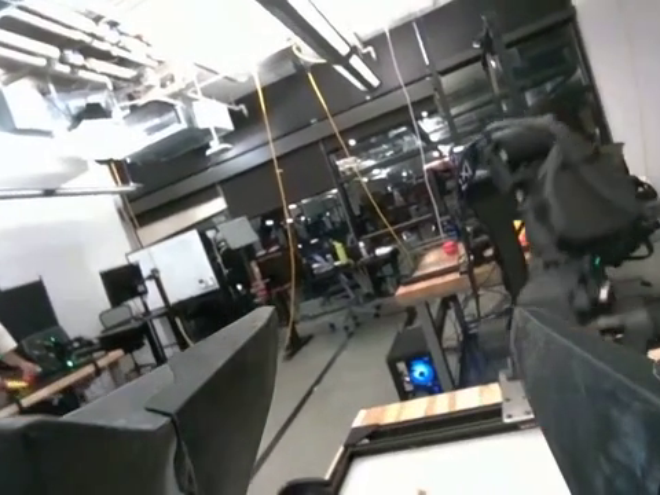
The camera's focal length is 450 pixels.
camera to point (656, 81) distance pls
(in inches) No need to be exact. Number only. 169
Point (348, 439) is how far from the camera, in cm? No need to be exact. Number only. 84
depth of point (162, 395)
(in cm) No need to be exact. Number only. 6
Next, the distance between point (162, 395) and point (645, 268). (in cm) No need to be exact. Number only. 424
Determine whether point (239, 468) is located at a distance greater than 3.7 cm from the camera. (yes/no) Yes.
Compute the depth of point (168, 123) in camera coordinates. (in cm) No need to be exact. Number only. 436
